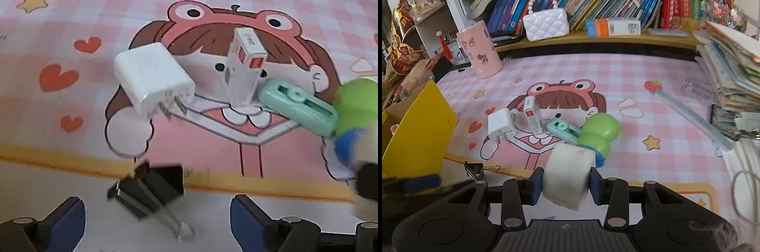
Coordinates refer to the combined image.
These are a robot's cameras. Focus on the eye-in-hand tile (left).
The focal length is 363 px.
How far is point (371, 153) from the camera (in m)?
0.18
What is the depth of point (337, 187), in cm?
23.7
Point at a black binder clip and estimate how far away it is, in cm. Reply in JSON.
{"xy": [148, 190], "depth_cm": 19.6}
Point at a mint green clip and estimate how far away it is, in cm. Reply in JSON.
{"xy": [299, 107], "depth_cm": 26.6}
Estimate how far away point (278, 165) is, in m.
0.25
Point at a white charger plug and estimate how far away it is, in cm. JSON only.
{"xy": [154, 77], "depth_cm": 26.1}
